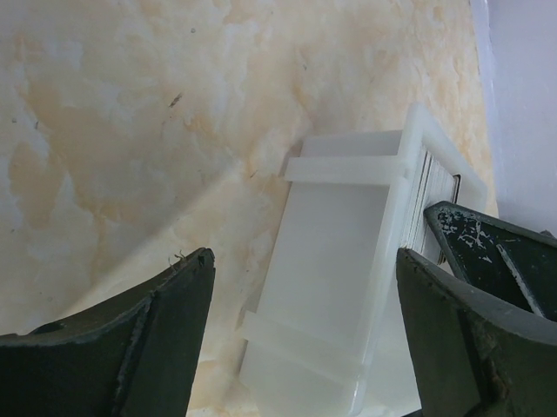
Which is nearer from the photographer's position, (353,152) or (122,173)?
(122,173)

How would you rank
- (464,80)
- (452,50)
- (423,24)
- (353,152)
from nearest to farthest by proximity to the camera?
(353,152), (423,24), (452,50), (464,80)

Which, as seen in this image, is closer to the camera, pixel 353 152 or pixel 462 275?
pixel 462 275

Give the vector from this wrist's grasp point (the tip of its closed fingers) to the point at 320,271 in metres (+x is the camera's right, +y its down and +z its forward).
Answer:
(0.011, 0.012, 0.035)

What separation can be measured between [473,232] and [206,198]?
13.0cm

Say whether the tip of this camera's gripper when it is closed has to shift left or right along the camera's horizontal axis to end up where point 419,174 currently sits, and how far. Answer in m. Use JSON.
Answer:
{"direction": "right", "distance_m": 0.059}

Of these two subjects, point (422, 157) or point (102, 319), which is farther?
point (422, 157)

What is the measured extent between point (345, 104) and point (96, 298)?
0.193 meters

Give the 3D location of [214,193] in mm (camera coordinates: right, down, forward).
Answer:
(-32, -8, 190)

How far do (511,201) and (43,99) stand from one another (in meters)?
0.597

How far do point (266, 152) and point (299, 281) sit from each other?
2.89 inches

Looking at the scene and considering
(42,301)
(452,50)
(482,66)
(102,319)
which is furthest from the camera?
(482,66)

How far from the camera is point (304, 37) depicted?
8.90 inches

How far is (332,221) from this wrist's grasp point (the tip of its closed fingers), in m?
0.045

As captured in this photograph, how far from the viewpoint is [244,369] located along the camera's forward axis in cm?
19.7

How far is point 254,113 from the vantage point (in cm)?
20.4

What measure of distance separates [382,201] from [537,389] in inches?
4.57

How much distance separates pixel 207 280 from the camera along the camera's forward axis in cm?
13.9

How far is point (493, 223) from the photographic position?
6.64 inches

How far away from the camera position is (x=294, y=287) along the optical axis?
0.193m

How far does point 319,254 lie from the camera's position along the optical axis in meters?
0.189

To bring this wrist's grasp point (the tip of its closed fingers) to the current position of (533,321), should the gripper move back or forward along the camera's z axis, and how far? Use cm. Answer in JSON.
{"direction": "back", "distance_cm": 7.0}

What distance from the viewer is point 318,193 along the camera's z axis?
20.1 centimetres

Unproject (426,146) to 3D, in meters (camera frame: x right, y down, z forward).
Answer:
(0.074, -0.031, 0.183)

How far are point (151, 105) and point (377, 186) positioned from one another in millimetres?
106

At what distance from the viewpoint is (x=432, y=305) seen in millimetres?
104

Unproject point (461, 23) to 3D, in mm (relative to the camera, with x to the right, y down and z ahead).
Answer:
(199, -201, 392)
